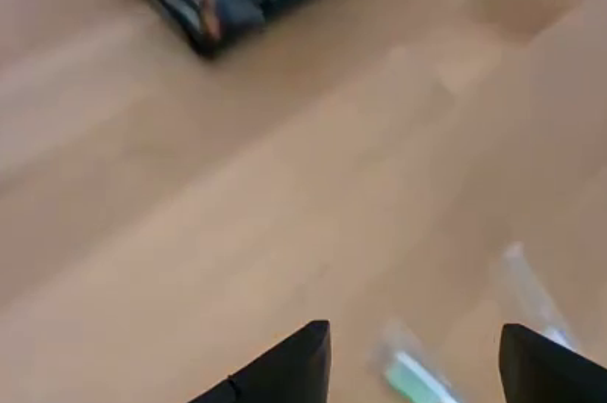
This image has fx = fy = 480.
Is the separation between the green-bristled toothbrush and the tool tip below 6.1 centimetres? (Y/N)
=> N
